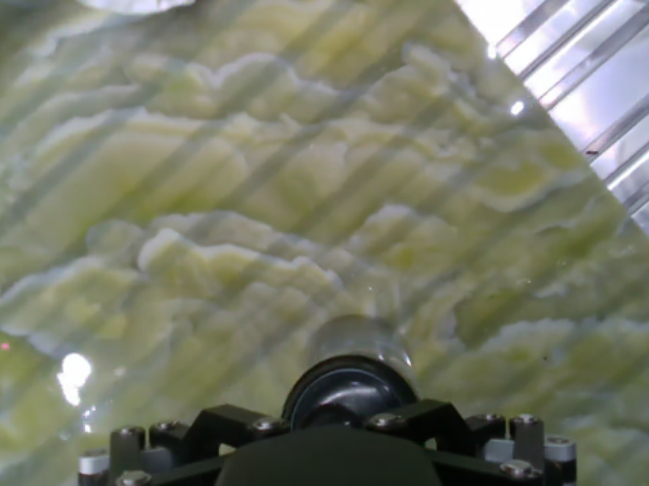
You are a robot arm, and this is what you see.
I want to know how far point <256, 74> is from the camera. I need it in inches. Reply in plain English.
Point <256, 74> is at a depth of 13.9 inches.
If I drew a straight line from point <436, 126> to point <438, 272>, how long would it be? I need it in inches. Reply in plain English.
The direct distance between point <436, 126> and point <438, 272> works out to 3.4 inches.
How far off is point <156, 249> from whoever took this picture? I need it in inches. Reply in plain English.
The estimated depth of point <156, 249> from the camera is 14.5 inches.
Point <256, 74> is how far from point <180, 57>? I need it in inches. Reply in plain English.
The direct distance between point <180, 57> and point <256, 74> works out to 1.7 inches.
